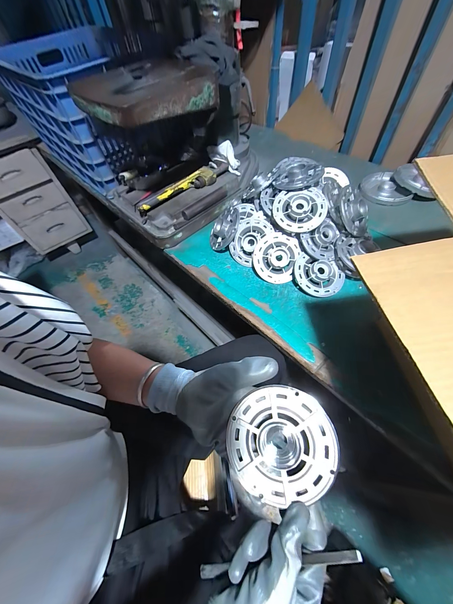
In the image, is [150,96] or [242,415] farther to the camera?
[150,96]

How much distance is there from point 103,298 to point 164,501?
4.357 ft

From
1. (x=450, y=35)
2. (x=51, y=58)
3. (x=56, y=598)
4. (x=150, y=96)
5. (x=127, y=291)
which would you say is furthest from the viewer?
(x=127, y=291)

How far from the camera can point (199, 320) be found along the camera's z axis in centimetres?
105.3

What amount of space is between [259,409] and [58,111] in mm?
894

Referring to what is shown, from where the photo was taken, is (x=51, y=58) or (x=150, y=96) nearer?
(x=150, y=96)

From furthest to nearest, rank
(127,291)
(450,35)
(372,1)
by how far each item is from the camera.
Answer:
(127,291) → (372,1) → (450,35)

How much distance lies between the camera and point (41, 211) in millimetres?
1363

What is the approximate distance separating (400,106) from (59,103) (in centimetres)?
93.1

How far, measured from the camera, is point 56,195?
4.485ft

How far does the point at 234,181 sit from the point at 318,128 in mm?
500

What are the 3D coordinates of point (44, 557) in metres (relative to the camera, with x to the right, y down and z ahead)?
(-0.146, 0.205, 0.182)

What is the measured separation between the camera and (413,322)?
0.212 meters

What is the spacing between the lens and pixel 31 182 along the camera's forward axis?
4.132 ft

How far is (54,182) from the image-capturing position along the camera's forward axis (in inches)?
52.30

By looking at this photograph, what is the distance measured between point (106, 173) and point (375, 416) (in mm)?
933

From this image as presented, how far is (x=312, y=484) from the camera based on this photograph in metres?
0.221

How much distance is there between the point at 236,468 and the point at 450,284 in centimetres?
29.2

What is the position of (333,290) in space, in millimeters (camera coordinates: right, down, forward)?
(228, -25, 484)

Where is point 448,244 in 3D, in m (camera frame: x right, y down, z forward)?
(0.248, -0.064, 0.254)

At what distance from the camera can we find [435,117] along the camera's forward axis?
61.5cm

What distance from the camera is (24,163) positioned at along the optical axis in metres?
1.203

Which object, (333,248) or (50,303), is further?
(333,248)
